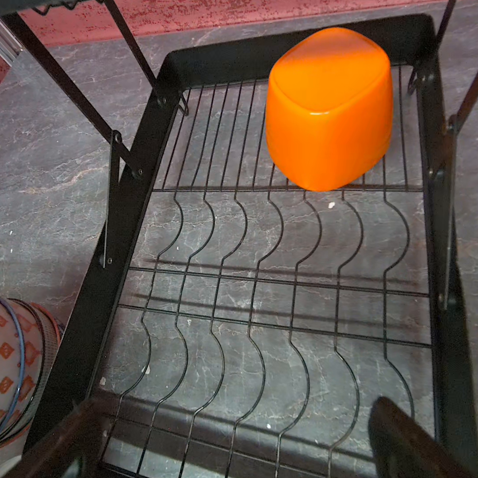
If the image is split into two equal columns numbered 0 and 1 from the right, which holds the orange bowl @ [328, 109], column 1 or column 0?
column 0

Is it false that the dish rack @ [128, 209] sits right of the photo's centre?
yes

To turn away from the orange bowl @ [328, 109], should the wrist camera pan right or left?
left

